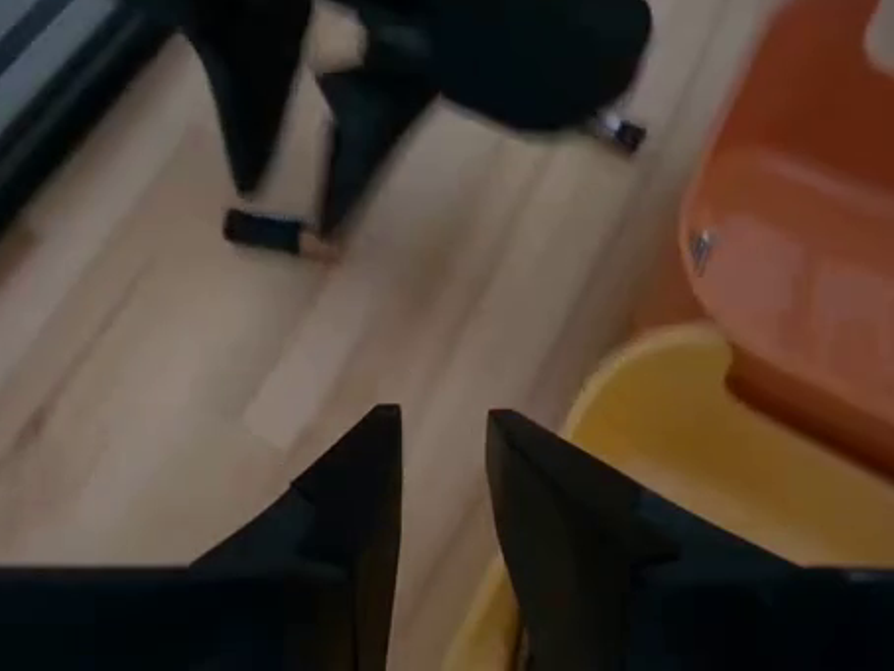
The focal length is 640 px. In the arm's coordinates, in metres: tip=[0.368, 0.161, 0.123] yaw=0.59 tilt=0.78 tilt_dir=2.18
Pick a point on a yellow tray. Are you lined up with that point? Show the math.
Yellow tray: pixel (660, 422)
Going straight down, the gripper lands at: (418, 525)
Error right in the image: about 0.082 m
Error up in the image: about 0.031 m
Image right, in the arm's axes = (cos(yaw), sin(yaw)) = (cos(0.59), sin(0.59)) = (0.831, 0.556)
Image up, in the arm's axes = (-sin(yaw), cos(yaw)) = (-0.556, 0.831)
Move = error right * image right + error up * image up = 0.082 * (0.831, 0.556) + 0.031 * (-0.556, 0.831) = (0.051, 0.071) m
Goal = tip + move = (0.368, 0.161) + (0.051, 0.071) = (0.419, 0.232) m
Length of the move = sqrt(0.051^2 + 0.071^2) = 0.087 m
Lined up (within 0.02 m)? 0.087 >= 0.02, so no
